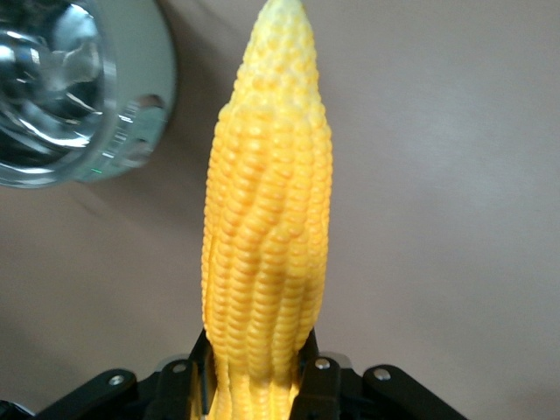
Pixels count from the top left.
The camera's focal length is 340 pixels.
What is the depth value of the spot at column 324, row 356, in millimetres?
121
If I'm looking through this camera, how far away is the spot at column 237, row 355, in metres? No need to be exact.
0.12
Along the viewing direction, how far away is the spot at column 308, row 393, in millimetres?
96
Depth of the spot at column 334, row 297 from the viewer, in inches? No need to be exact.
19
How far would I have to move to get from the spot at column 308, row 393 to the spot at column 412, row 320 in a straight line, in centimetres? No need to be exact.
42
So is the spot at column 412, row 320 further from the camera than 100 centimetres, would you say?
nope
